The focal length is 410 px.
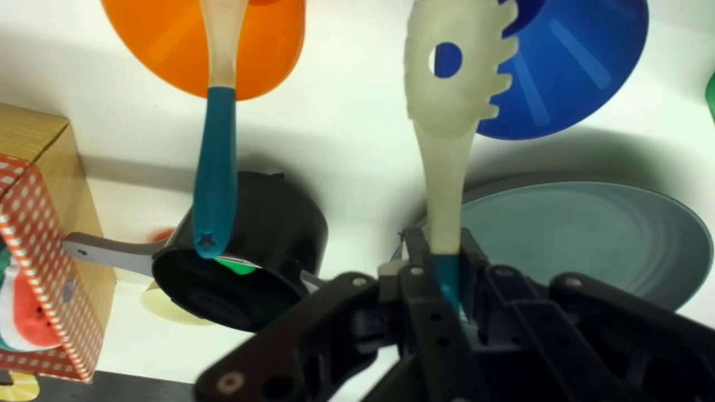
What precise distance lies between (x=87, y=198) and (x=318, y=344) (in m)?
0.330

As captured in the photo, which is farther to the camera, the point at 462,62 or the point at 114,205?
the point at 114,205

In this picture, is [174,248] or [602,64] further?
[174,248]

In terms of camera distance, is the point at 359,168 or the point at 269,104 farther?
the point at 359,168

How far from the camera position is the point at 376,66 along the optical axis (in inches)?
9.87

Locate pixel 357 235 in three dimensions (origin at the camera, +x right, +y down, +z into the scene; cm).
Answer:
(-0.1, 3.1, 36.7)

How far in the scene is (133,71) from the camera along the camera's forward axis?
0.872ft

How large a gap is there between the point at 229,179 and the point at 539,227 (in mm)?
266

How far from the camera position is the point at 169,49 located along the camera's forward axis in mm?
184

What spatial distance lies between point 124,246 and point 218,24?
0.192 metres

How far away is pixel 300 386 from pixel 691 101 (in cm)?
29.2

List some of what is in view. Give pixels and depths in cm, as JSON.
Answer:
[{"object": "counter", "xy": [346, 129], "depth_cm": 28.5}, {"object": "checked basket", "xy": [33, 224], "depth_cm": 25.9}]

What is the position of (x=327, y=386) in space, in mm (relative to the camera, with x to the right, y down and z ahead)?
(-8, 48, 105)

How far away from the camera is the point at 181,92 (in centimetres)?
27.5

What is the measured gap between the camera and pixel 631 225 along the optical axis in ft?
1.069

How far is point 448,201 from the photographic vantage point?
15.0 centimetres

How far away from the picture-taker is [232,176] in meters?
0.175

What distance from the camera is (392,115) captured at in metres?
0.275
